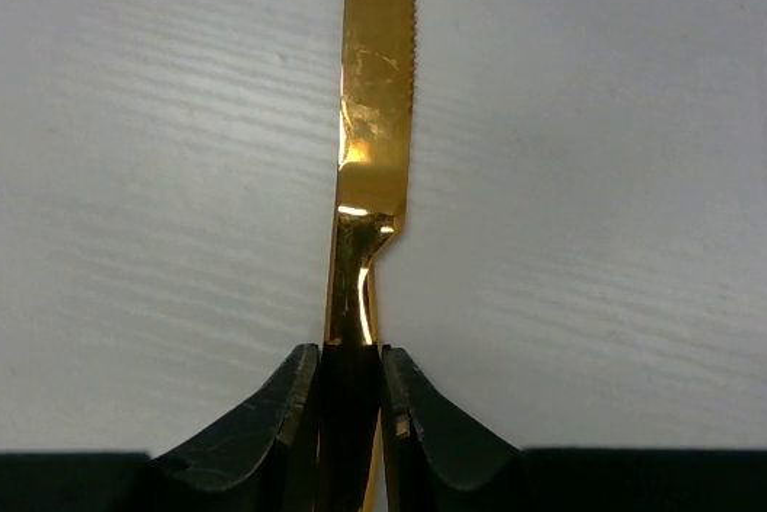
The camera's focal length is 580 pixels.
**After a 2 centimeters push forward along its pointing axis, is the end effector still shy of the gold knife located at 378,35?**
yes

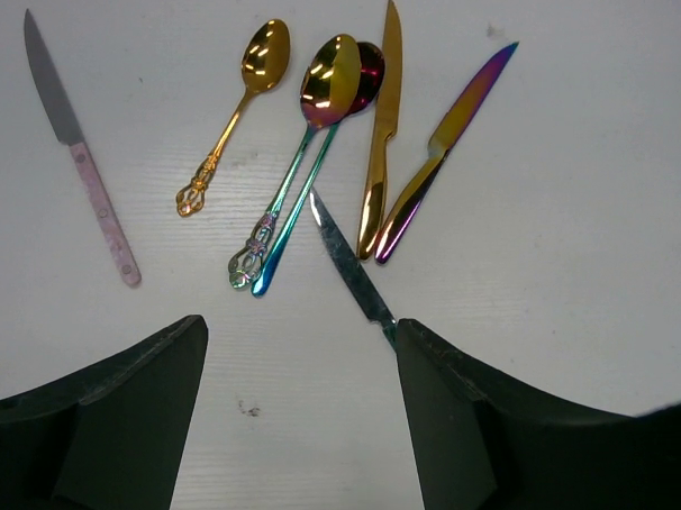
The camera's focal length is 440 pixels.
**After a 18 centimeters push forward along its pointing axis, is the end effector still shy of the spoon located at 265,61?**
yes

